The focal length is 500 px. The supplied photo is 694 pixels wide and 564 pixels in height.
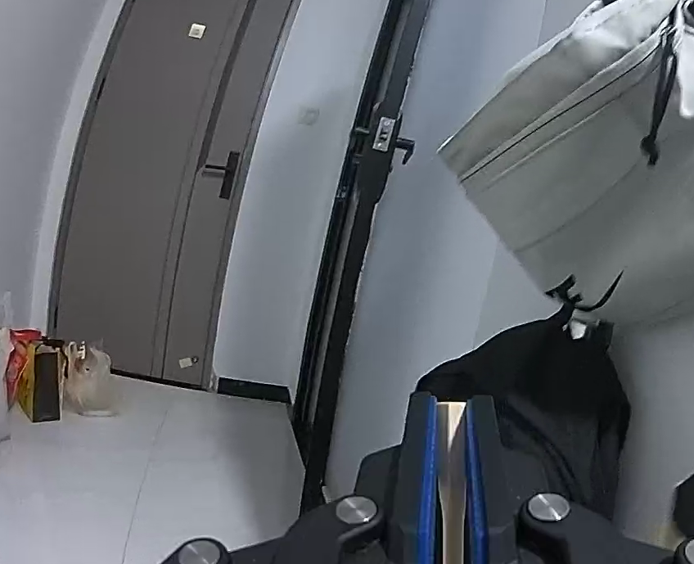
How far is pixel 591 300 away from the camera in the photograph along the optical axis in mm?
315

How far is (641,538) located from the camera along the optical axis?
32.7cm

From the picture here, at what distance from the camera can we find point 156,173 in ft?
7.027

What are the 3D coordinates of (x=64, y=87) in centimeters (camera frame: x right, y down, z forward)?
(-126.7, -82.0, 182.6)

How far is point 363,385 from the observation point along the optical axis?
3.943ft

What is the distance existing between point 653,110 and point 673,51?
40 mm

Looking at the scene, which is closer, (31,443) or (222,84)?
(31,443)

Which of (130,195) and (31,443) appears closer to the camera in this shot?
(31,443)

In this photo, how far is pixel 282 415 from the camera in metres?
2.184

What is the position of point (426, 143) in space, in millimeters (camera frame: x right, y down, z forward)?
(170, -306, 1077)

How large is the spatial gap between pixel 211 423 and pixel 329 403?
3.931 ft

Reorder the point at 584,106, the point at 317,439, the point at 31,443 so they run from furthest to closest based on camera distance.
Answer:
the point at 31,443 > the point at 317,439 > the point at 584,106

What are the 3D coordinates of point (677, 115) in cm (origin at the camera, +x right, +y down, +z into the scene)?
(18.3, -9.8, 23.0)

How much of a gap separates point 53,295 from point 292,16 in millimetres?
1690

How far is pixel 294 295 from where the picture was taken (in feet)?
7.610

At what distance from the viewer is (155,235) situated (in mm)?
2179

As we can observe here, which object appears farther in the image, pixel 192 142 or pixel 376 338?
pixel 192 142

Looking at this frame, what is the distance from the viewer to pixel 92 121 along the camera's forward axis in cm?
204.7

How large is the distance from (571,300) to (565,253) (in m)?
0.041

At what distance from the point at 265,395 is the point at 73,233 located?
1188mm

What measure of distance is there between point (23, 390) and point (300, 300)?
130.1 cm

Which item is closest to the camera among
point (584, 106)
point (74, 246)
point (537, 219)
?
point (584, 106)

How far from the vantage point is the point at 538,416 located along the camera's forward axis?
341 millimetres
